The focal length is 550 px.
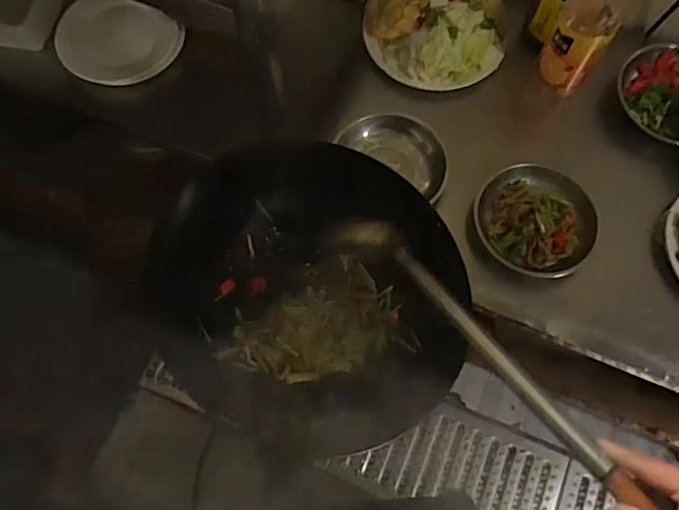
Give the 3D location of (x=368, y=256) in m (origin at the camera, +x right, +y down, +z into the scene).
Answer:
(0.041, 0.003, 0.762)

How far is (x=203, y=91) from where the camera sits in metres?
1.209

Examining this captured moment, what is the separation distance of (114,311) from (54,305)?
199mm

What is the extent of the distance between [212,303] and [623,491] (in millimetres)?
470

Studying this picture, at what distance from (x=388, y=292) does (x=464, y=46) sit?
0.430 meters

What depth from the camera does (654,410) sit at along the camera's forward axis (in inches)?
51.54

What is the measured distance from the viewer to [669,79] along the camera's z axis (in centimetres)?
88.8

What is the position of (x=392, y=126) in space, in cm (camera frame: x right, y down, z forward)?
(8.2, -19.9, 84.7)

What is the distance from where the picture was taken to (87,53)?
1.143 metres

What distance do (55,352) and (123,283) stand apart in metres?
0.327

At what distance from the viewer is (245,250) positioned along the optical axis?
728 mm

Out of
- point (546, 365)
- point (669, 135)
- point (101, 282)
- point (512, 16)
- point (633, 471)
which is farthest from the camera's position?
point (101, 282)

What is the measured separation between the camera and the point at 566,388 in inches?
52.31

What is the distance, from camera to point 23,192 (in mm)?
1853

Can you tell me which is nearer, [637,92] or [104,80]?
[637,92]

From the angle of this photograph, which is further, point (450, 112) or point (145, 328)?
point (145, 328)

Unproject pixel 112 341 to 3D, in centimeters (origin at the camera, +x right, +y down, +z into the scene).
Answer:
(-82.6, 31.4, 199.0)

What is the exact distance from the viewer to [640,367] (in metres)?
0.768

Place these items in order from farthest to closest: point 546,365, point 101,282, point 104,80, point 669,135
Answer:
1. point 101,282
2. point 546,365
3. point 104,80
4. point 669,135

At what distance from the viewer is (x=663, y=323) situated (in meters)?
0.824

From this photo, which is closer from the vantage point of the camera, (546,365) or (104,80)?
(104,80)

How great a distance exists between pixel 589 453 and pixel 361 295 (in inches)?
13.65

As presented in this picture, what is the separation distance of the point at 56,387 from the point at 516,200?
5.503 feet
